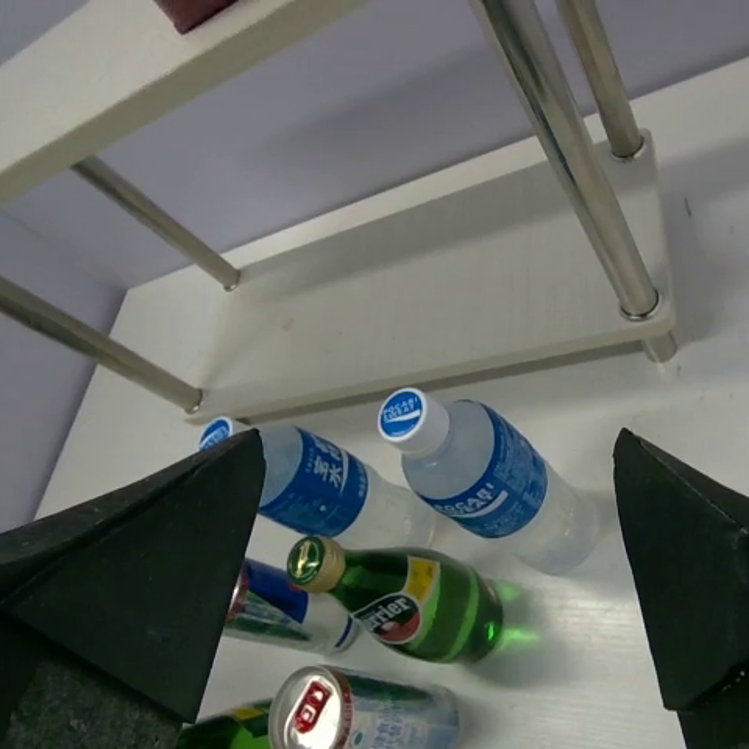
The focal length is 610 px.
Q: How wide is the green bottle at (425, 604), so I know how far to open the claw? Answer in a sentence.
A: The estimated width of the green bottle at (425, 604) is 54 millimeters.
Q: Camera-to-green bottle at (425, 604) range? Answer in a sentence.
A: By my estimate, the green bottle at (425, 604) is 363 millimeters from the camera.
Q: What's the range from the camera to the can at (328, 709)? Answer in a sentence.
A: The distance from the camera to the can at (328, 709) is 328 millimeters.
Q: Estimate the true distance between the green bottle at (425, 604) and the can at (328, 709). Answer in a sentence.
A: The estimated distance from the can at (328, 709) to the green bottle at (425, 604) is 75 millimeters.
